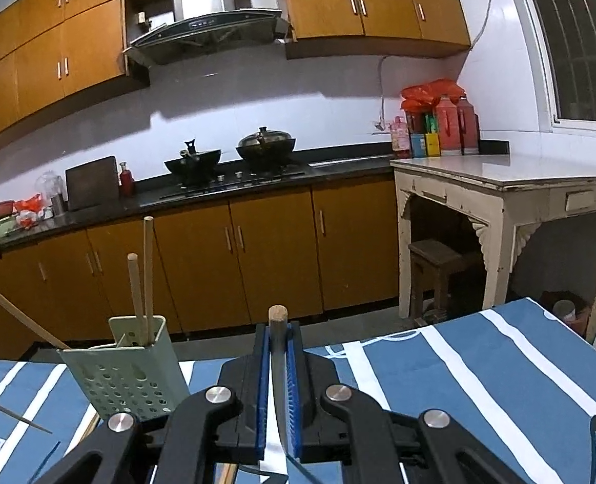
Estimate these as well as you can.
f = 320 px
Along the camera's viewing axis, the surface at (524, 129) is 1280 mm out.
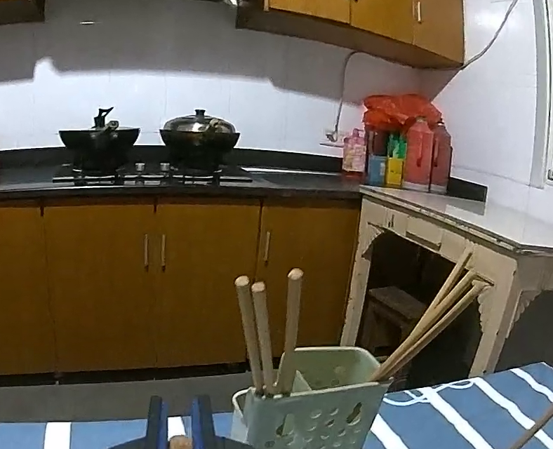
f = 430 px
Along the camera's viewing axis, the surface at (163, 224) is 1417 mm out.
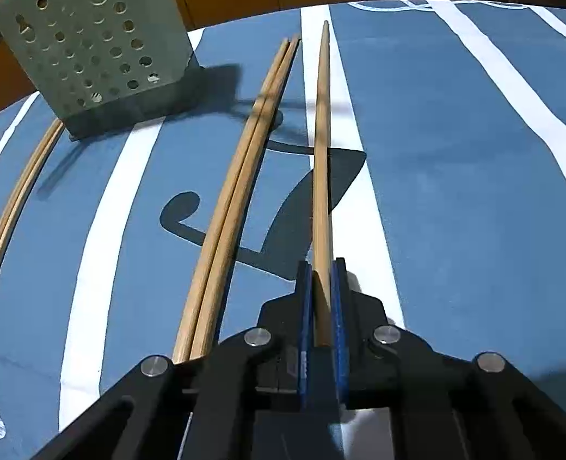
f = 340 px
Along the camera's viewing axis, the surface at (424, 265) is 125 mm out.
